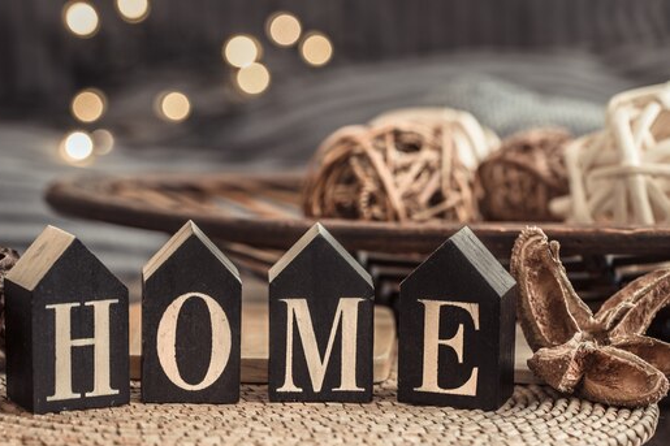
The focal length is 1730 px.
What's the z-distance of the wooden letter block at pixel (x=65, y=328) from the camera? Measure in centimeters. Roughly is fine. It's about 81cm away.
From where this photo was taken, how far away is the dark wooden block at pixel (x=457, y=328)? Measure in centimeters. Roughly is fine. The camera is 83cm from the dark wooden block at pixel (x=457, y=328).
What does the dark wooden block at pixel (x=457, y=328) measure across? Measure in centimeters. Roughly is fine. The dark wooden block at pixel (x=457, y=328): about 6cm.
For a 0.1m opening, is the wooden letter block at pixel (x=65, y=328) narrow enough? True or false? true
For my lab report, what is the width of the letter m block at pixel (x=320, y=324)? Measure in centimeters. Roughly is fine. Close to 5cm.
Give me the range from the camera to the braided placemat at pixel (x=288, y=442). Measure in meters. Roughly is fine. Roughly 0.77m from the viewpoint.
